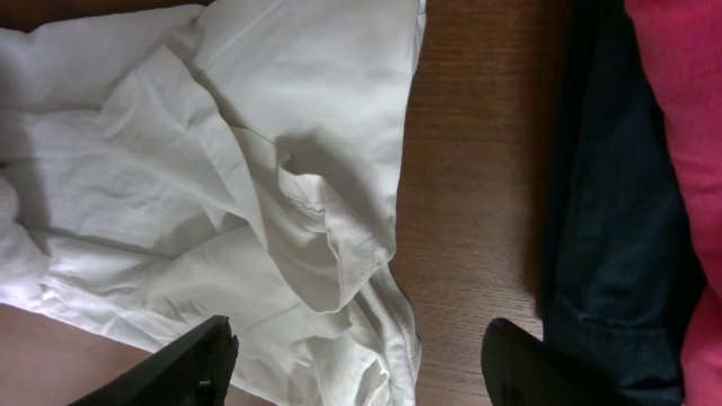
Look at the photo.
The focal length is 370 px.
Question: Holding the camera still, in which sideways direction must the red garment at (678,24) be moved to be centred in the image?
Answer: left

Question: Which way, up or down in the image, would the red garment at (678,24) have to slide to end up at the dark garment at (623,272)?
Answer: down

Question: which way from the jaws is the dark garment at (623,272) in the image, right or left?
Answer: right

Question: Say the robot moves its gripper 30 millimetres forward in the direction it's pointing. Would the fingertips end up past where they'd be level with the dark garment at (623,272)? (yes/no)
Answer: no

